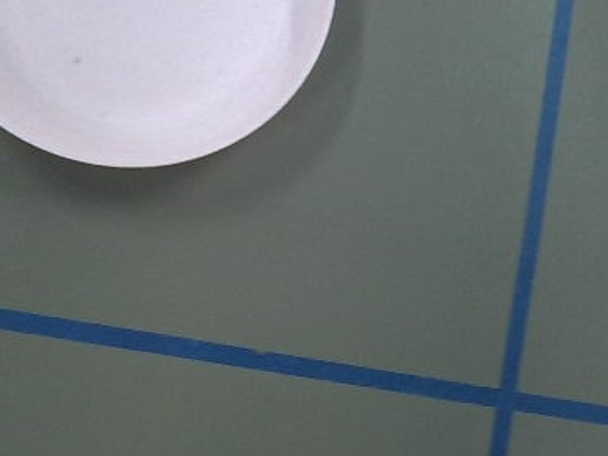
Estimate how far from the lens pixel (166, 392) is. [inches] No need to be exact. -> 15 in
From the camera, how far is pixel (4, 240) in inches? No need to be exact. -> 14 in
Give an estimate of the distance between pixel (4, 240) and pixel (389, 385). [inches] No need to be exact. -> 8 in
